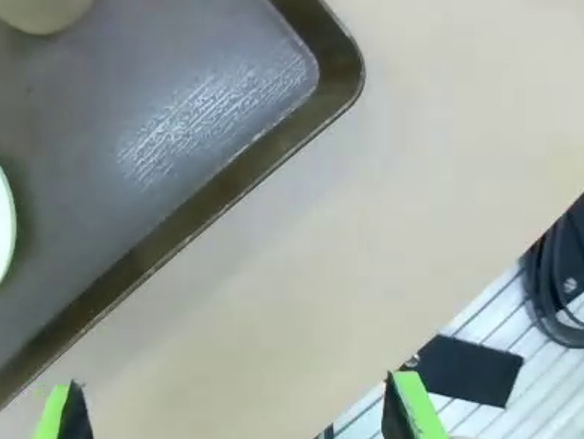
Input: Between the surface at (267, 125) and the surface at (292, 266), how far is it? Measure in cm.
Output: around 9.1 centimeters
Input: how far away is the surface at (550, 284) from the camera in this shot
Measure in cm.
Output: around 52.8 centimeters
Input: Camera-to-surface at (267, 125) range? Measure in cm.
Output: around 33.6 centimeters
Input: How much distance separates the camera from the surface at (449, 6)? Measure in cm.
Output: around 35.1 centimeters
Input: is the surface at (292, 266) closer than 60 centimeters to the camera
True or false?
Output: true
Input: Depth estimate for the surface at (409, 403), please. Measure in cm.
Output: around 12.7 centimeters
